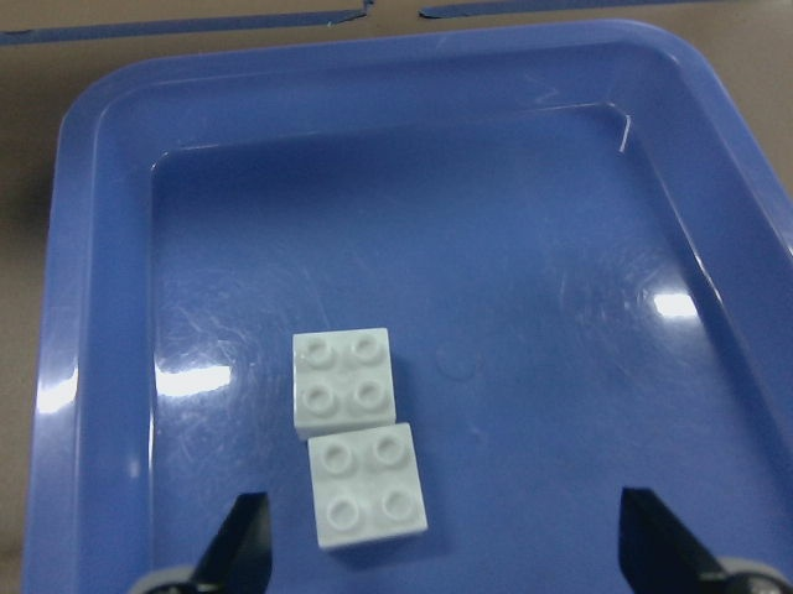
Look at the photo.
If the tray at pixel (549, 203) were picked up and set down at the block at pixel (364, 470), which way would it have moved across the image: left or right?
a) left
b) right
a)
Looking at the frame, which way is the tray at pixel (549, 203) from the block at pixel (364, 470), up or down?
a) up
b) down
a)
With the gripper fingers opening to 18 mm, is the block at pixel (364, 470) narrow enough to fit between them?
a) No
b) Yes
a)
